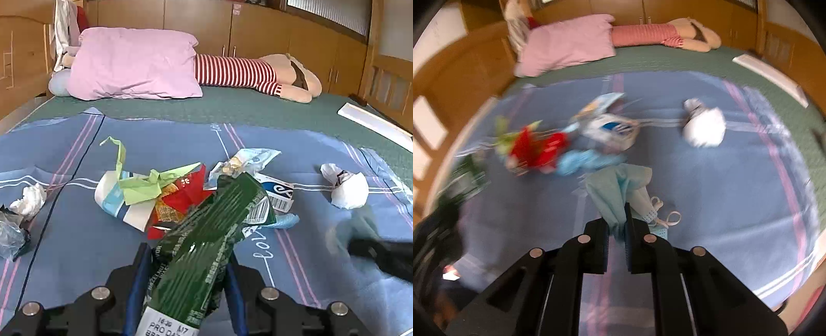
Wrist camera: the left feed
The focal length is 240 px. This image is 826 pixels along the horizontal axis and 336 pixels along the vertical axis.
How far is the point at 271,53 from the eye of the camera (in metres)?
1.313

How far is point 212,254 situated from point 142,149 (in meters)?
0.395

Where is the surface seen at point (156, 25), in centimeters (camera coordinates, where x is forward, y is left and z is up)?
(115.2, 26.0, 81.5)

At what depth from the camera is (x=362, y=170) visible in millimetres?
503

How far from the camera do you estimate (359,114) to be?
3.506 ft

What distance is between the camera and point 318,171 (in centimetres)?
46.7

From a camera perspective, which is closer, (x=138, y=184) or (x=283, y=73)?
(x=138, y=184)

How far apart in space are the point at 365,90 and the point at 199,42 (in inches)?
49.78

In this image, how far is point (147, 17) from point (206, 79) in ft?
1.922

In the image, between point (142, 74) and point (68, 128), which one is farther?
point (142, 74)

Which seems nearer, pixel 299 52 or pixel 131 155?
pixel 131 155

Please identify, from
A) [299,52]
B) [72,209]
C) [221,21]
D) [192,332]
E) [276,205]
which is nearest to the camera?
[192,332]

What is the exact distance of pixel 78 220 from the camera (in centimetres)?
27.8

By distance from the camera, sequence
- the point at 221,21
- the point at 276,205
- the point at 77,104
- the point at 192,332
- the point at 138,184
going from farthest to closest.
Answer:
the point at 221,21
the point at 77,104
the point at 276,205
the point at 138,184
the point at 192,332

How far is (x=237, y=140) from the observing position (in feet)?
1.783

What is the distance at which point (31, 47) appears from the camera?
0.628 metres

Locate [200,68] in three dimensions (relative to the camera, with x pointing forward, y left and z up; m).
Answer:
(0.967, 0.017, 0.434)

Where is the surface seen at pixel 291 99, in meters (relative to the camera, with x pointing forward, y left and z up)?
(0.992, -0.387, 0.310)

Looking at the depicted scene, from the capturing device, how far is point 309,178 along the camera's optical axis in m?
0.438

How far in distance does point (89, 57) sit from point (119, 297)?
2.914ft

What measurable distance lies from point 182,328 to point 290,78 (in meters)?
1.155

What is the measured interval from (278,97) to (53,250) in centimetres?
100.7

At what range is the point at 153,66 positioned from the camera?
2.592ft
